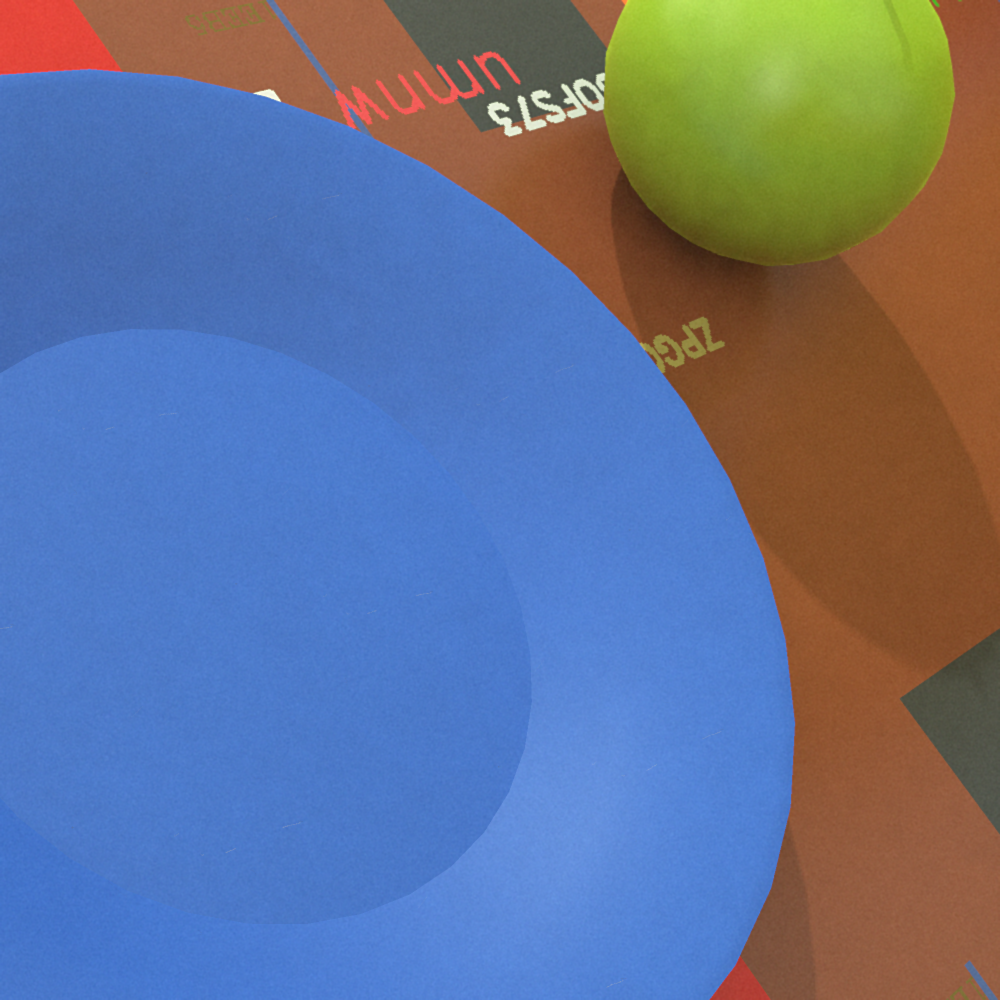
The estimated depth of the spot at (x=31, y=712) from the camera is 29.8 cm.
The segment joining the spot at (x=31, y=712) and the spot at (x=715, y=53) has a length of 18.7 cm.
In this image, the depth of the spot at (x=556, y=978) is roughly 30.4 cm.
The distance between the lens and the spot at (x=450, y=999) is 29.7 cm.
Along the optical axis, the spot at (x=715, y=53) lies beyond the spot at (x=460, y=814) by 6.5 cm.
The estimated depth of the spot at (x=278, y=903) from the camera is 30.1 cm.
